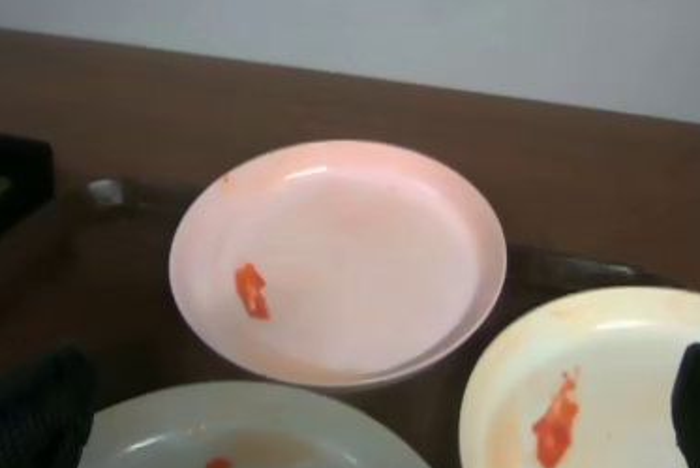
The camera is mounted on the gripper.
If the camera had to dodge the wet tray at (68, 284), which way should it dodge, right or left?
Answer: right
If the photo were mistakenly rotated 180 degrees and then flipped top-to-bottom, which side of centre would the wet tray at (68, 284) be on, right or left?
Answer: right
Hit the round white plate at (614, 335) sideways toward the nearest side edge of the frame. Which way is that, right or left?
Answer: right
